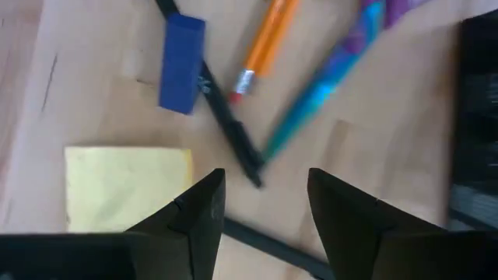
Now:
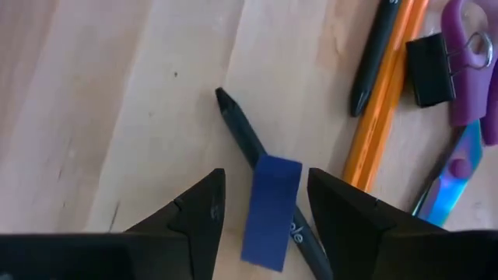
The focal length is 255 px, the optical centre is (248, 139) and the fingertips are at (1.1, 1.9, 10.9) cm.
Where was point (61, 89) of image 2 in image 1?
out of view
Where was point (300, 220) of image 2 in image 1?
[206, 74]
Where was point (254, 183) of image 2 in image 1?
[167, 34]
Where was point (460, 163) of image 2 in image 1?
[355, 41]
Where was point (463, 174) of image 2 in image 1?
[356, 50]
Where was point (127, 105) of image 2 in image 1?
out of view
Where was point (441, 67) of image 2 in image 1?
out of view
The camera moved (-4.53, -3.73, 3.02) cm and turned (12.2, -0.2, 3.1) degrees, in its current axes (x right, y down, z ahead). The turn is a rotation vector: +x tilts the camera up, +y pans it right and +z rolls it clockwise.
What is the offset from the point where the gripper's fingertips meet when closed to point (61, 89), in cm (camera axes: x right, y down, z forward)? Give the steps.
Match in image 1: out of view, so can't triangulate
Depth ≈ 11.7 cm
Right of the camera = (x - centre x) · depth / focal length = (61 - 248) · 11.7 / 255 = -8.6 cm
Down from the camera = (y - centre y) · depth / focal length = (89 - 139) · 11.7 / 255 = -2.3 cm
From the fingertips = (right, down, depth) - fingertips = (-8.6, -2.3, 11.7) - (1.1, 1.9, 10.9) = (-9.7, -4.2, 0.8) cm
Between the fingers? no
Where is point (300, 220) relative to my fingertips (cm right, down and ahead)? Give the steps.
Match in image 1: (206, 74)
Lens distortion: small
Without the rotation = (206, 74) rotated by (-12.2, 0.2, -3.1) degrees = (206, 132)
Parallax in x = 206 - 300 = -94 px
Pixels from centre = 206 - 248 = -42 px
Depth = (focal length · move right - pixels from centre · move ahead) / parallax = (255 · (-4.53) - (-42) · 3.02) / (-94) = (-1155.15 - (-126.84)) / (-94) = -1028.31 / (-94) = 10.9 cm
Right of the camera = (x - centre x) · depth / focal length = (300 - 248) · 10.9 / 255 = 2.2 cm
Down from the camera = (y - centre y) · depth / focal length = (220 - 139) · 10.9 / 255 = 3.5 cm
From the fingertips = (right, down, depth) - fingertips = (2.2, 3.5, 10.9) - (1.1, 1.9, 10.9) = (1.1, 1.6, 0.0) cm
Between the fingers? maybe
